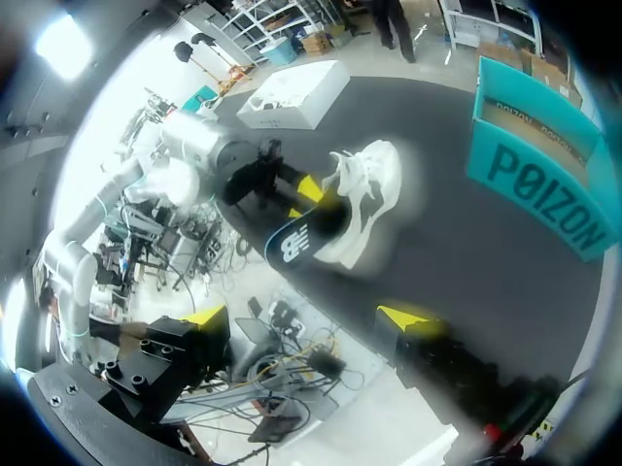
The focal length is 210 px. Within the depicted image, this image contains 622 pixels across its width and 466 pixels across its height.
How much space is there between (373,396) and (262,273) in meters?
1.136

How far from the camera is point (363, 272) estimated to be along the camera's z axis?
0.379m

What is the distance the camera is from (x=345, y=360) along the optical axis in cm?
90.7

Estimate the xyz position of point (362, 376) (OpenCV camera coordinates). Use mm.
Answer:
(296, 718, 837)

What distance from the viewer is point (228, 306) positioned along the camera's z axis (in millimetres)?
1595

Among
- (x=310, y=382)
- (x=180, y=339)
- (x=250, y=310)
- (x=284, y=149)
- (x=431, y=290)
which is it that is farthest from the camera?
(x=250, y=310)

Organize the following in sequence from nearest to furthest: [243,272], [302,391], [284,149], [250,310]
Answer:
[284,149] → [302,391] → [250,310] → [243,272]

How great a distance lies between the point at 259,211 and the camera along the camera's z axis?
1.921ft

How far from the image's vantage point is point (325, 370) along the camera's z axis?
0.919 meters

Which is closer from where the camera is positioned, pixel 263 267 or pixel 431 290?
pixel 431 290

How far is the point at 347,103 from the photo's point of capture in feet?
1.783

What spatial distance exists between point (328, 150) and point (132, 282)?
16.933 feet

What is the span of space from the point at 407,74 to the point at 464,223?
2.166 metres

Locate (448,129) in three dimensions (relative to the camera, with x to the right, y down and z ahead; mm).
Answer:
(346, -254, 351)

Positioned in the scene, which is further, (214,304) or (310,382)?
(214,304)

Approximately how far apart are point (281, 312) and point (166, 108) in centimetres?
179.2

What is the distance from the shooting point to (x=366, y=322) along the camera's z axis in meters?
0.345

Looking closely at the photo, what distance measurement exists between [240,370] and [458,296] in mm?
1166

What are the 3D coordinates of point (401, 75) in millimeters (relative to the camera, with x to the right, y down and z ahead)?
(1028, -1685, 1475)

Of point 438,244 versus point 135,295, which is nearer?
point 438,244

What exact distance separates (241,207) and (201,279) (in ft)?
5.305

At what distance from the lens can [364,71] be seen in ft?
5.793

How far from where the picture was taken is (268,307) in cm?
124.3
